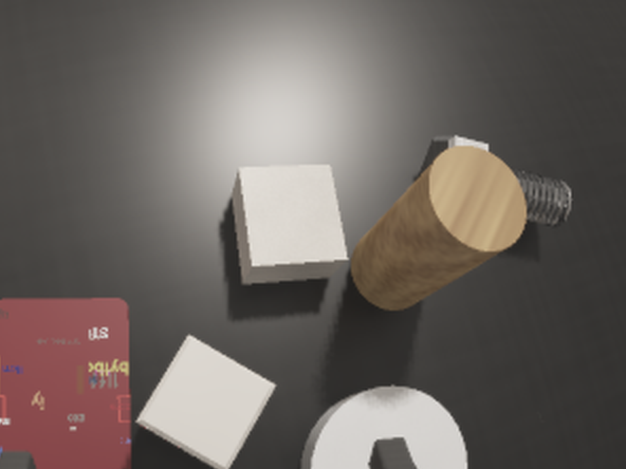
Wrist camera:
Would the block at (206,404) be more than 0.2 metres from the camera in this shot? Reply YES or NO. NO
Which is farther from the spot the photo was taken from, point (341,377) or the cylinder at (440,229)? point (341,377)
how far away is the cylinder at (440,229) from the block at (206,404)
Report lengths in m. approximately 0.064 metres
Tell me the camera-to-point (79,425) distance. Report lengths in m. approximately 0.135 metres
